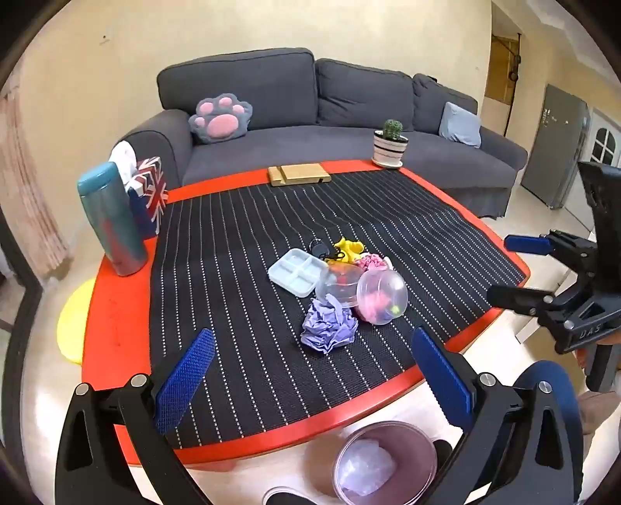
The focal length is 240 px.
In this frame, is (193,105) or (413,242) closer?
(413,242)

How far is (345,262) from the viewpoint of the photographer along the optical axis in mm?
303

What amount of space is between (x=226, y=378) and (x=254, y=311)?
8.1 centimetres

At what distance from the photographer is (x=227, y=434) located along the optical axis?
0.155 meters

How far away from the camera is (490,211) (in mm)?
1333

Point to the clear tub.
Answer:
[382,297]

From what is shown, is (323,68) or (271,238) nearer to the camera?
(271,238)

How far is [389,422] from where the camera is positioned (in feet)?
1.254

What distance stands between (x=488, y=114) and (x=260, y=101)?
3027mm

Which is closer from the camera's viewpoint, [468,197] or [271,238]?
[271,238]

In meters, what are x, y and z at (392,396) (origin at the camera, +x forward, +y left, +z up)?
(0.188, -0.073, -0.123)

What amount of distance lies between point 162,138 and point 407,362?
752 millimetres

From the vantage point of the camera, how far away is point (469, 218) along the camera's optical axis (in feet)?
1.425

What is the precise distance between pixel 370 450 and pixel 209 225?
631mm

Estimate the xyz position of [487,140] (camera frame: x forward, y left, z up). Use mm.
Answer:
(1289, -1346, 948)

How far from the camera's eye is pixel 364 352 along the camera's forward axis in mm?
222

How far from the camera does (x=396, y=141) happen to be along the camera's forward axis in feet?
1.725

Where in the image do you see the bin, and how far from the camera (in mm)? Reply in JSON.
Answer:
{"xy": [384, 462], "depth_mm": 428}

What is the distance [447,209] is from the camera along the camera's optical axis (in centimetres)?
44.2
